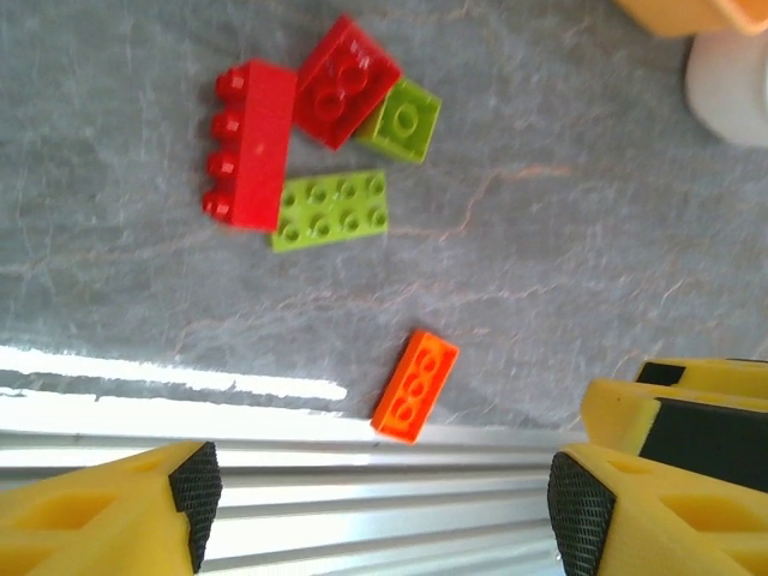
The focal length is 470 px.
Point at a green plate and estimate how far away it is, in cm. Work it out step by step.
Pixel: (330, 211)
Endpoints: (324, 176), (331, 241)
Size in the image = √((331 − 324)² + (241 − 176)²) = 65 px
Actual size ≈ 3.1 cm
Distance = focal length × actual size / size in the image = 470 × 3.1 / 65 = 22.4 cm
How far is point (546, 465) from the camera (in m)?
0.403
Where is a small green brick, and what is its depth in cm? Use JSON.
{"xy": [405, 120], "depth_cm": 23.0}
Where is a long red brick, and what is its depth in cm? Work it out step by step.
Pixel: (253, 145)
Endpoints: (237, 228), (260, 62)
Size in the image = √((260 − 237)² + (228 − 62)²) = 168 px
Actual size ≈ 6.3 cm
Distance = focal length × actual size / size in the image = 470 × 6.3 / 168 = 17.6 cm
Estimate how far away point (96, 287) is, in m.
0.189
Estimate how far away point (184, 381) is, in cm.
21.6
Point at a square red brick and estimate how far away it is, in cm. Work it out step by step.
Pixel: (346, 82)
Endpoints: (302, 130), (375, 41)
Size in the image = √((375 − 302)² + (130 − 41)²) = 115 px
Actual size ≈ 4.9 cm
Distance = focal length × actual size / size in the image = 470 × 4.9 / 115 = 20.0 cm
